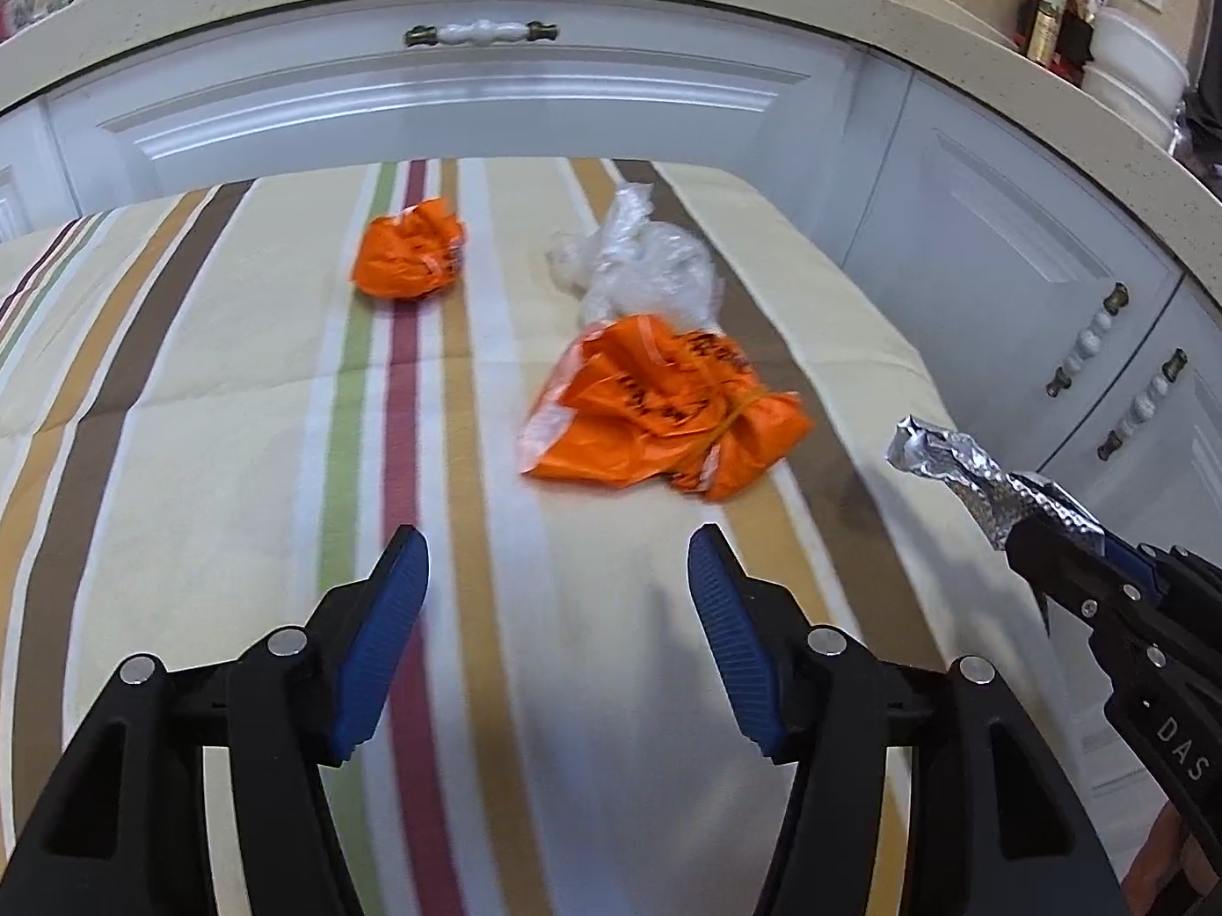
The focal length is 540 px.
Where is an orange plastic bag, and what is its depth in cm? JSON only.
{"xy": [638, 399], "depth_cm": 16.7}
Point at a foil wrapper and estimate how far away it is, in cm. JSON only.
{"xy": [1000, 498], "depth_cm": 12.2}
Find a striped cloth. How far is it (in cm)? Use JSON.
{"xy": [145, 426], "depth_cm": 17.1}
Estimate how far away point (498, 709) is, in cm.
12.3
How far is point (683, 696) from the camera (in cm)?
12.8
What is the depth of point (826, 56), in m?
0.43
